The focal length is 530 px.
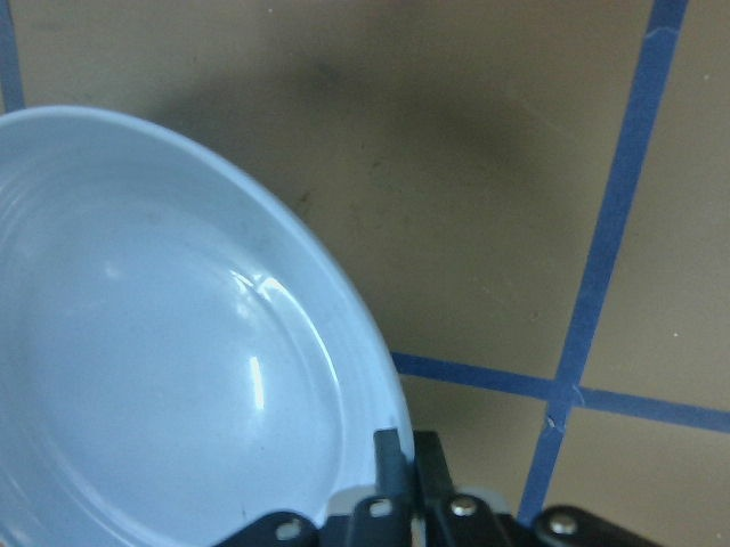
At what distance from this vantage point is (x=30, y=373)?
210mm

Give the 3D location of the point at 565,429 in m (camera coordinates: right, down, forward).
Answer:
(0.083, 0.065, 0.223)

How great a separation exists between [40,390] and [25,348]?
1.8 cm

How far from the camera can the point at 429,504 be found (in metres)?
0.12

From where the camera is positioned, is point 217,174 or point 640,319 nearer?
point 217,174

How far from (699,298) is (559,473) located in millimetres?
95

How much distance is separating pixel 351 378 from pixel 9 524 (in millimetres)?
144

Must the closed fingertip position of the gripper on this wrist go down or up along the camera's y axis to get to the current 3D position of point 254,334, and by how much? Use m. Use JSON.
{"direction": "up", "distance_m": 0.035}

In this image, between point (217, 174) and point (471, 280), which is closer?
point (217, 174)

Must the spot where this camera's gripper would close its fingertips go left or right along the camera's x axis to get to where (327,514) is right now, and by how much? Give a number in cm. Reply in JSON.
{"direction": "left", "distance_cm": 2.1}

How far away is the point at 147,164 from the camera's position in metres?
0.17

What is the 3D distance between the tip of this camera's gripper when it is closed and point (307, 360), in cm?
5.5

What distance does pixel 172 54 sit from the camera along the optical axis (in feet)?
0.64

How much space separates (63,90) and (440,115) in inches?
5.86

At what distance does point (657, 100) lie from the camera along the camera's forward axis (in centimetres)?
17.3

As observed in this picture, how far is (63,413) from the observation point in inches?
8.48

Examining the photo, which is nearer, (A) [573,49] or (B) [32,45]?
(A) [573,49]

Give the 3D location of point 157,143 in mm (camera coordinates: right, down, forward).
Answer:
(-63, -39, 160)

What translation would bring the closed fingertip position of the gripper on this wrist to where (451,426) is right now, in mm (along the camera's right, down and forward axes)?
(25, 10, 73)

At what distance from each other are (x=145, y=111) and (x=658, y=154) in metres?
0.19

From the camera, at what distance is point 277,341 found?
197 mm

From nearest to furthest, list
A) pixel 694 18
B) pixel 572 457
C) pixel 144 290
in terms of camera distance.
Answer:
pixel 694 18 < pixel 144 290 < pixel 572 457

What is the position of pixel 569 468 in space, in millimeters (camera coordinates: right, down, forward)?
(88, 85, 229)

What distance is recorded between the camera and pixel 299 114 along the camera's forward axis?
19.6cm

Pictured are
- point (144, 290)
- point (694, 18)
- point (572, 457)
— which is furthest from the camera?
point (572, 457)

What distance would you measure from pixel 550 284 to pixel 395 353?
2.72 inches

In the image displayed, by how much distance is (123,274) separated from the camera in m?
0.20
